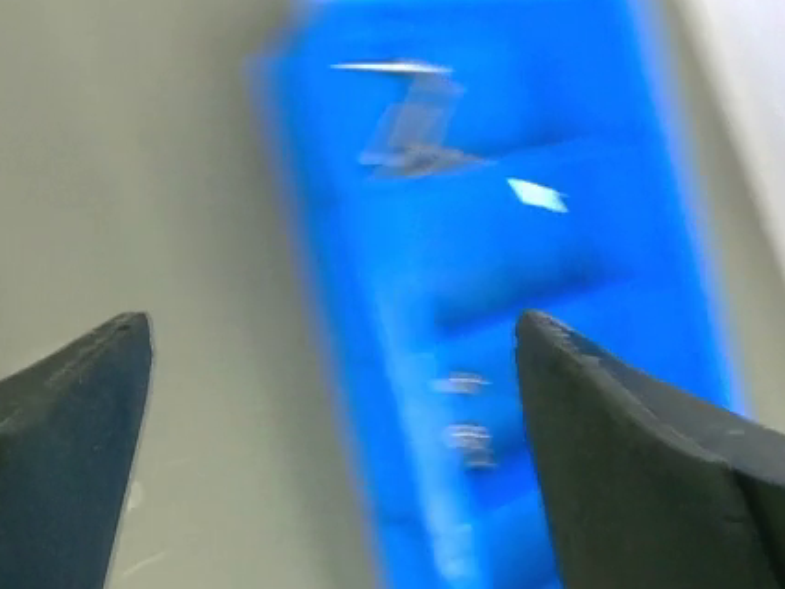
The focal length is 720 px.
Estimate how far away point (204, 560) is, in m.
0.342
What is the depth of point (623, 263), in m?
0.434
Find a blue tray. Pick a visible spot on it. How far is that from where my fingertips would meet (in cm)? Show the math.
Where the fingertips would meet: pixel (329, 328), depth ~ 14.9 cm
Blue tray: pixel (466, 122), depth ~ 43.4 cm
Forward = object depth - fingertip depth = 43.4 - 14.9 = 28.5 cm
Right of the fingertips ~ 8.4 cm
Down from the fingertips ~ -8.7 cm
Distance = sqrt(forward**2 + right**2 + down**2) = sqrt(28.5**2 + 8.4**2 + (-8.7)**2) = 31.0 cm
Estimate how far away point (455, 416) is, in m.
0.405
